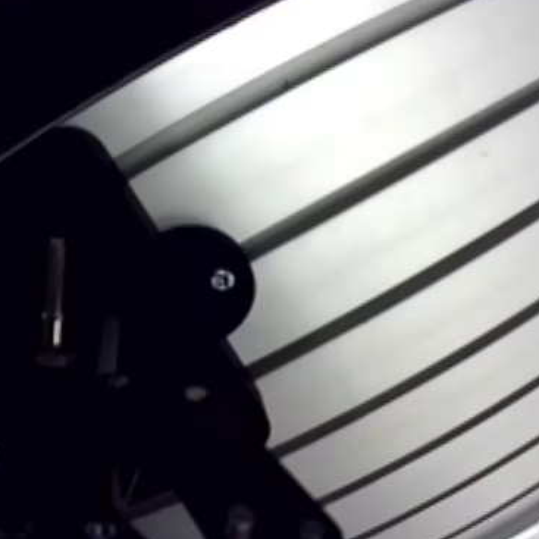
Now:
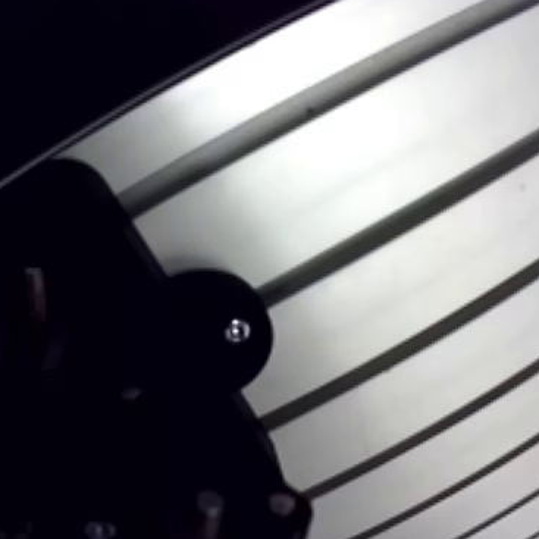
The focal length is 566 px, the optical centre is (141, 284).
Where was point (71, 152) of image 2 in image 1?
[74, 120]
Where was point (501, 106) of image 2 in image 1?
[463, 79]
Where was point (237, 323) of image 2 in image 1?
[222, 273]
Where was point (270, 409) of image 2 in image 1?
[256, 358]
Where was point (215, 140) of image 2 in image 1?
[202, 109]
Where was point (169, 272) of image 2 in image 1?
[161, 228]
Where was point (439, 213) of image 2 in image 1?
[407, 176]
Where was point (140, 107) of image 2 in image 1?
[136, 81]
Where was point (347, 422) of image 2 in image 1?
[329, 372]
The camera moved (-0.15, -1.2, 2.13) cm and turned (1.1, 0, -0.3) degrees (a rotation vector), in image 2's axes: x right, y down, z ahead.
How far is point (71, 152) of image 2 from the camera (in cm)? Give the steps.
Match in image 1: (74, 120)
Lens distortion: too large to triangulate
Depth ≈ 16.1 cm
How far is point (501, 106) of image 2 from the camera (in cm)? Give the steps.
Match in image 1: (463, 79)
Lens distortion: too large to triangulate
Depth ≈ 15.3 cm
